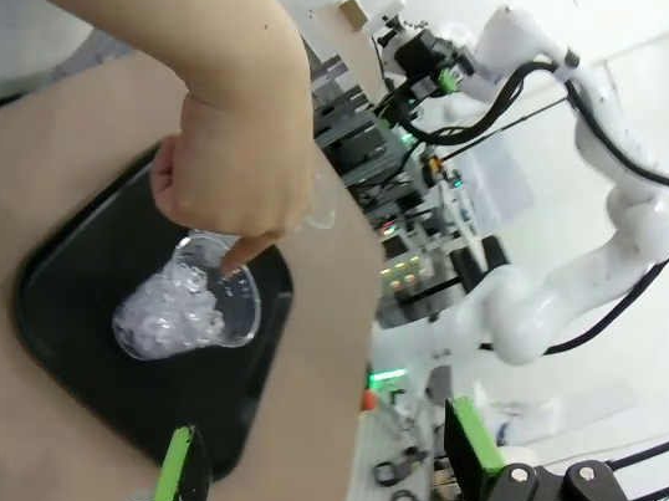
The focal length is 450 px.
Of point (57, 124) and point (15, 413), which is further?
point (57, 124)

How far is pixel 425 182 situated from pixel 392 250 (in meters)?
0.553

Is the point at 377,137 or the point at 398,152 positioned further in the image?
the point at 377,137

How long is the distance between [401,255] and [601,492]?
2770 mm

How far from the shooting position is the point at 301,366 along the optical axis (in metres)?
0.575

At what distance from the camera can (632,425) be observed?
6.172ft

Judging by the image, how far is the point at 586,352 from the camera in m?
2.422

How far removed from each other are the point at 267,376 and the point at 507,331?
50.1cm

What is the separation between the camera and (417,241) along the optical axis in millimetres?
2842

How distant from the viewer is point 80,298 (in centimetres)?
33.9

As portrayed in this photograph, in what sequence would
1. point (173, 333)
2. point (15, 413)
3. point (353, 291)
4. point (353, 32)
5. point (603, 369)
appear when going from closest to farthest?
point (15, 413)
point (173, 333)
point (353, 291)
point (603, 369)
point (353, 32)

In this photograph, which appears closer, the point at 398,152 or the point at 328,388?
the point at 328,388

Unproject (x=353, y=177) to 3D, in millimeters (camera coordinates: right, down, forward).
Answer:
(105, -394, 2399)

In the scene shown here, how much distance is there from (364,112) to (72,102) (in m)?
2.009

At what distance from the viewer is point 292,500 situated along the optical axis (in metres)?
0.449

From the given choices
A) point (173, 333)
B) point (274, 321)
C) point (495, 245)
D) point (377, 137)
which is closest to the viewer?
point (173, 333)

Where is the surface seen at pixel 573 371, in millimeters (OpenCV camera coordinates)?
(1470, 714, 2422)

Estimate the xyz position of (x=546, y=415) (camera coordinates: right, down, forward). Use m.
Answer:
(0.622, 0.470, 1.152)

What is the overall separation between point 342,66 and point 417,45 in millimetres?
1865

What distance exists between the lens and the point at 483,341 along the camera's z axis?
0.902m

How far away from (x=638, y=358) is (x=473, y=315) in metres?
1.989

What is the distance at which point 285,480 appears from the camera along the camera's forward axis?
1.491 ft

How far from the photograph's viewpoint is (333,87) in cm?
389.7
